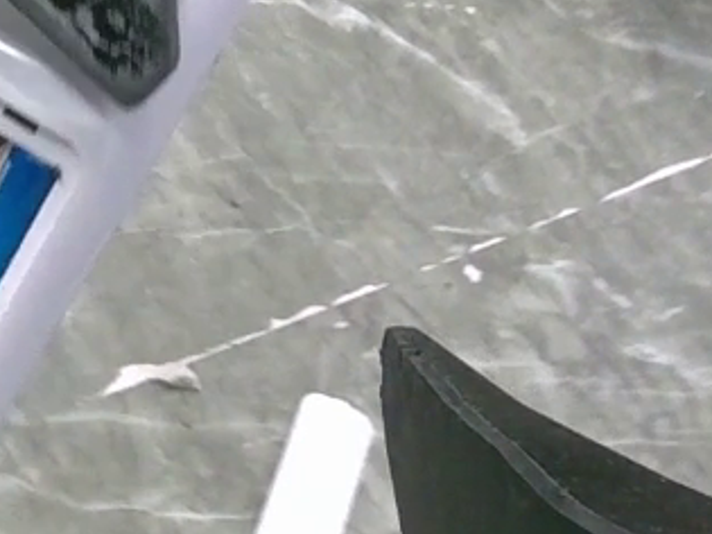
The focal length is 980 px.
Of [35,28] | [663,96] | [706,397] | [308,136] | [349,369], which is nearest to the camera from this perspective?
[35,28]

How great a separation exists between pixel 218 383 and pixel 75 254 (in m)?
0.165

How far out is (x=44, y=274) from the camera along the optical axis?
17.5 cm

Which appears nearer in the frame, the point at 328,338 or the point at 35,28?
the point at 35,28

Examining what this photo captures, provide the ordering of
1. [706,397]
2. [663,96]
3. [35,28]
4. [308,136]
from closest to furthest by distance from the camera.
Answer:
1. [35,28]
2. [308,136]
3. [706,397]
4. [663,96]

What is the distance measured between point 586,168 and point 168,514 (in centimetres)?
23.2

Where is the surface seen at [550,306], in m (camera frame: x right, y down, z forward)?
(0.073, 0.015, 0.400)

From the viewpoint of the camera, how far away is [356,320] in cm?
36.6

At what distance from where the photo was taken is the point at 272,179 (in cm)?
37.4

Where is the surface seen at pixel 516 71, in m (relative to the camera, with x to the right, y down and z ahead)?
(0.068, -0.086, 0.441)

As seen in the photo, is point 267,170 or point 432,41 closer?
point 267,170

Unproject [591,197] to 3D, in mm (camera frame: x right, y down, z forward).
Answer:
(96, -29, 429)

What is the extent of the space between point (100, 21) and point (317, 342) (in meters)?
0.219

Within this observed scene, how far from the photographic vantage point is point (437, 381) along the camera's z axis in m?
0.118

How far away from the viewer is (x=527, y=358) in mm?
388

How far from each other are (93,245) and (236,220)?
0.184 m

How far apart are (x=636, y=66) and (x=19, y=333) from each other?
1.187 ft

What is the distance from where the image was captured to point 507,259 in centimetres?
40.1

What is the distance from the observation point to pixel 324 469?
337 millimetres

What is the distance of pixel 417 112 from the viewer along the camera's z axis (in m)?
0.412

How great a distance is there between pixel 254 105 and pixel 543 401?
15.7cm

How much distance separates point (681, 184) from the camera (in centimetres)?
45.1

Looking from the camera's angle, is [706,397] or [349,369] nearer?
[349,369]
